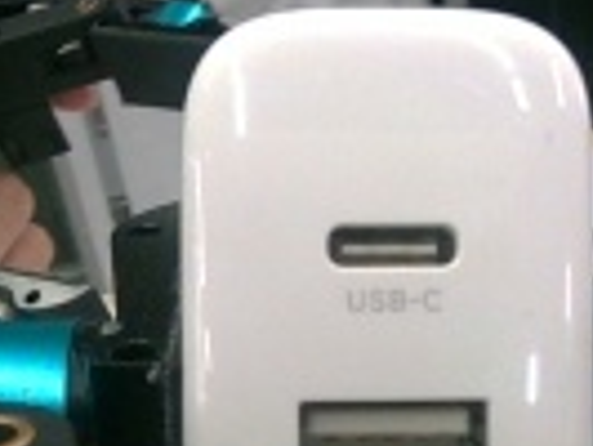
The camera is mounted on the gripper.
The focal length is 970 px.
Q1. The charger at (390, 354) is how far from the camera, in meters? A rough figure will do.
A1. 0.08 m.

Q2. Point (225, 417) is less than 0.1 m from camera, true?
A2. Yep.

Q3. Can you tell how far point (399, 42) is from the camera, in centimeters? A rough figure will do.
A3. 8 cm.

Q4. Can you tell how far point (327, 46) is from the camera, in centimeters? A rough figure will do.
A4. 8 cm.

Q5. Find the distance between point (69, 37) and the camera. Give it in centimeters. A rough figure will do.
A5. 24 cm.

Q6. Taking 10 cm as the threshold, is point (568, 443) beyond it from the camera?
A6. Nope.

